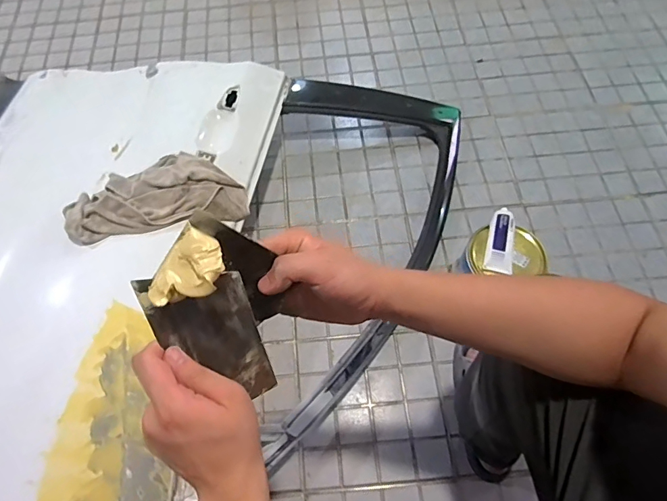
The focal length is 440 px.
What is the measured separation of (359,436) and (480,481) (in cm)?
26.4

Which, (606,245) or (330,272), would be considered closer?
(330,272)

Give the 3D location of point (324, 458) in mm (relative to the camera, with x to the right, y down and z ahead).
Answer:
(-20, 445, 929)

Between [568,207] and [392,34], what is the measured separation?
890 mm

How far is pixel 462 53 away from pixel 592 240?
2.657ft

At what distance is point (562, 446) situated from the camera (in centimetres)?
45.8

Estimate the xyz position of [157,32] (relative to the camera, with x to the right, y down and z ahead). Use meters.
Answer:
(-0.660, -0.817, 1.642)

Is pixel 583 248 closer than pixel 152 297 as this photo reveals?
No

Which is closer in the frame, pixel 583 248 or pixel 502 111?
pixel 583 248

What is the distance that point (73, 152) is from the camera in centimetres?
109.1

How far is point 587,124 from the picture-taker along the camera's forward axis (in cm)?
152.7

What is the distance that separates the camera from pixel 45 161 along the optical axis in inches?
42.53

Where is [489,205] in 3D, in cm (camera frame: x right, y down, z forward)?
(43.8, -12.5, 125.4)

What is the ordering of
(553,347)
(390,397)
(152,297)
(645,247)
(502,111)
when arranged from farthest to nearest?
1. (502,111)
2. (645,247)
3. (390,397)
4. (553,347)
5. (152,297)

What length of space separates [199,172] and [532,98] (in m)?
1.183

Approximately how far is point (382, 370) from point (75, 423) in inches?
24.85

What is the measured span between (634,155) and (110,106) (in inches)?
63.18

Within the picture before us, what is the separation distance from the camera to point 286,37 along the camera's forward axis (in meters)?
1.613

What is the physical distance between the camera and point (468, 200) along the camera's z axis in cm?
126.6

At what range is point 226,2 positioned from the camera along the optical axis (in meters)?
1.733

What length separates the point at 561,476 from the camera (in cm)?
45.2

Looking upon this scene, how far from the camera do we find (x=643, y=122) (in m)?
1.578

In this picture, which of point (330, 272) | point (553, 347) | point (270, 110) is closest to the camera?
point (330, 272)
